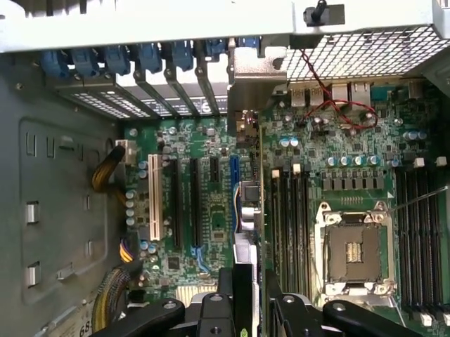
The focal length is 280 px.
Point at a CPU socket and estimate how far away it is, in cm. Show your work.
Pixel: (355, 246)
Edge pixels: (313, 254), (394, 253)
Span in pixels = sqrt((394 - 313)^2 + (254 - 253)^2) = 81 px
Real span ≈ 7.9 cm
Depth = focal length * real span / span in pixels = 280 * 7.9 / 81 = 27.3 cm
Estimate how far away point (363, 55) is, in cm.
19.7
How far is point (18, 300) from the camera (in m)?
0.158
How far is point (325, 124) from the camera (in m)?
0.273
